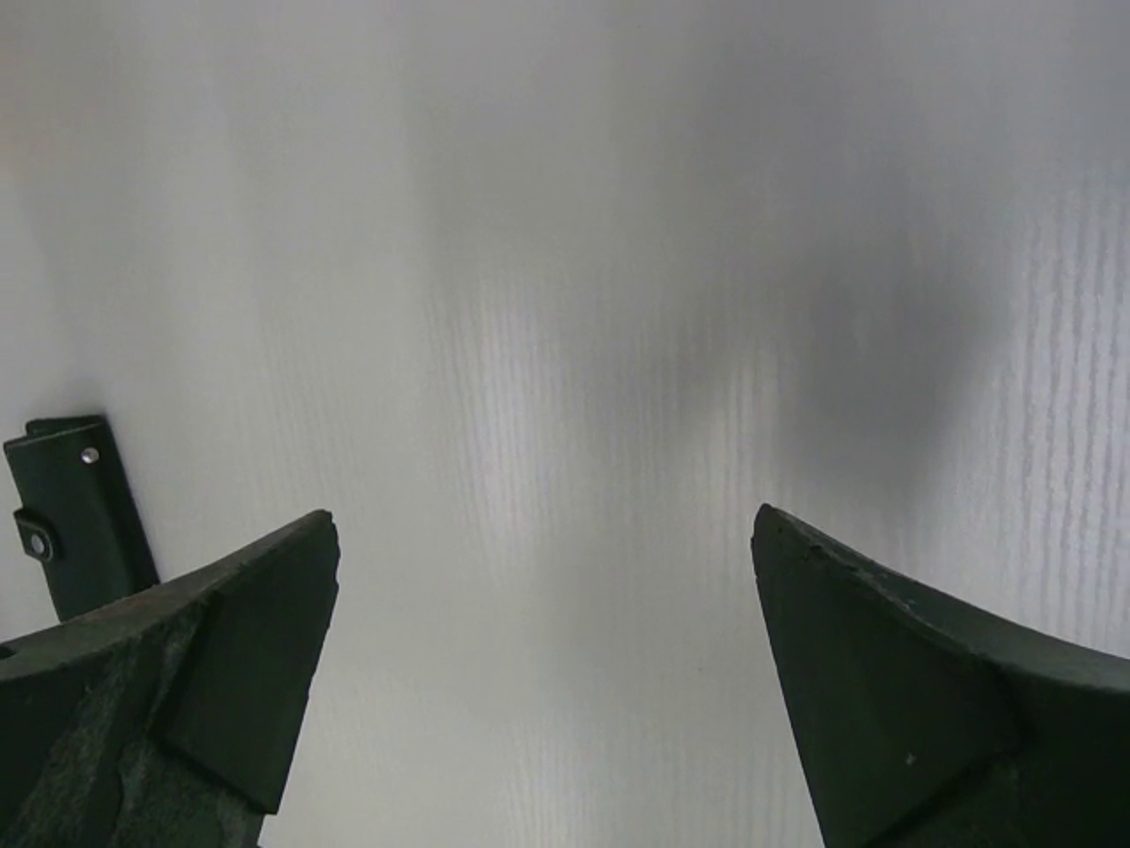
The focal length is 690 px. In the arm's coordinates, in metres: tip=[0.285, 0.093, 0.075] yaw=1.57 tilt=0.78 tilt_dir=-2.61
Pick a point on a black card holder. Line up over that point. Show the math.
Black card holder: at (80, 522)
Going straight down, the gripper lands at: (644, 459)
Offset right in the image ≈ -0.272 m
Offset up in the image ≈ -0.063 m
Image right, in the arm's axes = (cos(yaw), sin(yaw)) = (cos(1.57), sin(1.57)) = (0.001, 1.000)
Image up, in the arm's axes = (-sin(yaw), cos(yaw)) = (-1.000, 0.001)
Move = offset right × image right + offset up × image up = -0.272 × (0.001, 1.000) + (-0.063) × (-1.000, 0.001) = (0.063, -0.272) m
Target = tip + move = (0.285, 0.093) + (0.063, -0.272) = (0.348, -0.179) m
Length of the move = √(0.063² + (-0.272)²) = 0.279 m
Lined up already (within 0.02 m)? 0.279 ≥ 0.02, so no
